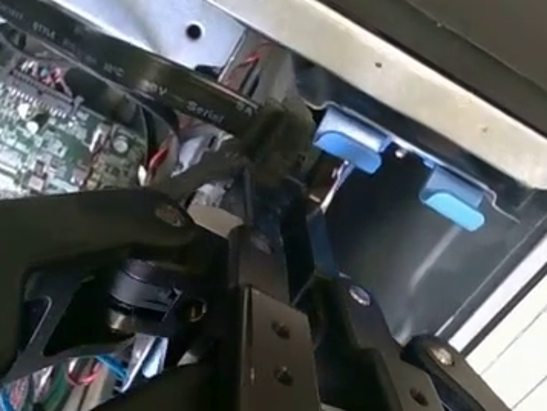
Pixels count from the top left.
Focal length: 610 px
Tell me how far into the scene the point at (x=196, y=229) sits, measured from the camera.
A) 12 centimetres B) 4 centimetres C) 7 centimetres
A
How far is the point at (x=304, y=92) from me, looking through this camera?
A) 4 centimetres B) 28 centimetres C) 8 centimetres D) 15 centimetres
D
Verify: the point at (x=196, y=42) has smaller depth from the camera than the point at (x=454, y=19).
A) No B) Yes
A
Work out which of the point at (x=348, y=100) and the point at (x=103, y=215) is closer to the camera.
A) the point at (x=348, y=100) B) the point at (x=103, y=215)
B
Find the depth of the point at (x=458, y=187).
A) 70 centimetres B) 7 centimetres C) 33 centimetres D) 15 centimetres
D
